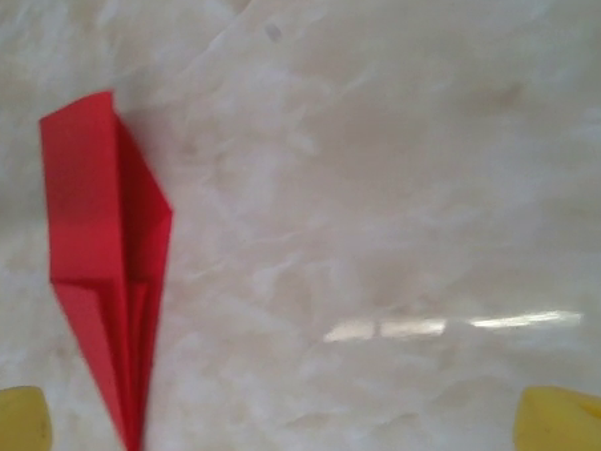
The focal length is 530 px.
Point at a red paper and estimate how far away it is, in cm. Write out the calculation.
Location: (108, 208)
Edge pixels: (100, 92), (125, 448)
Apparent size = √((125 - 100)² + (448 - 92)²) = 357 px
Real size ≈ 18.0 cm
Depth = focal length · real size / apparent size = 530 · 18.0 / 357 = 26.7 cm
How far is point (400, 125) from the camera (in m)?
0.215
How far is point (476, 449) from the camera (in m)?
0.184
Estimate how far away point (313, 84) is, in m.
0.239
